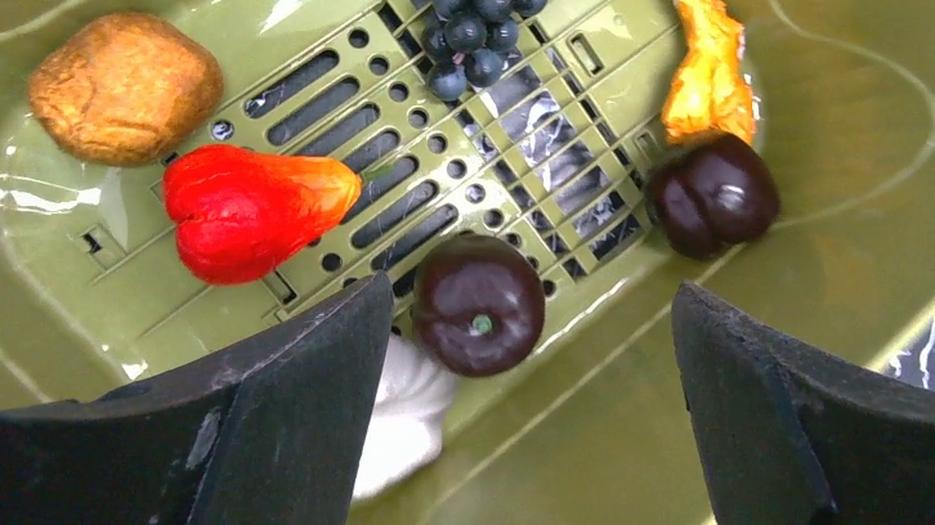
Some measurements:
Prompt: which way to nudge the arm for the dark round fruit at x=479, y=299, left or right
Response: left

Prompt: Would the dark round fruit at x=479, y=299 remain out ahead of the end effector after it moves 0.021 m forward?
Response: yes

